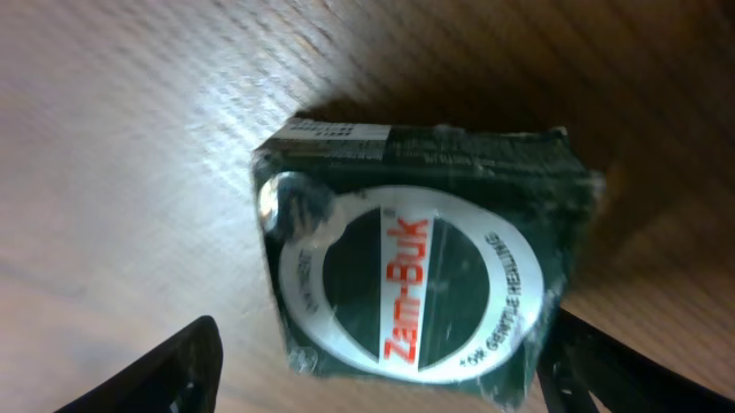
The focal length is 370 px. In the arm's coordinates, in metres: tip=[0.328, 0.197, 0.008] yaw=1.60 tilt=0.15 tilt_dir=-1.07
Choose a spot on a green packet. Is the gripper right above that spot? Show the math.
Green packet: at (425, 219)
Spot straight below the gripper: (363, 341)
Offset right in the image ≈ 0.012 m
Offset up in the image ≈ 0.043 m
Image right, in the arm's axes = (cos(yaw), sin(yaw)) = (cos(1.60), sin(1.60)) = (-0.029, 1.000)
Image up, in the arm's axes = (-sin(yaw), cos(yaw)) = (-1.000, -0.029)
Move = offset right × image right + offset up × image up = 0.012 × (-0.029, 1.000) + 0.043 × (-1.000, -0.029) = (-0.043, 0.011) m
Target = tip + move = (0.328, 0.197) + (-0.043, 0.011) = (0.285, 0.208) m
Length of the move = √((-0.043)² + 0.011²) = 0.044 m
Lined up (within 0.02 m)? 0.044 ≥ 0.02, so no
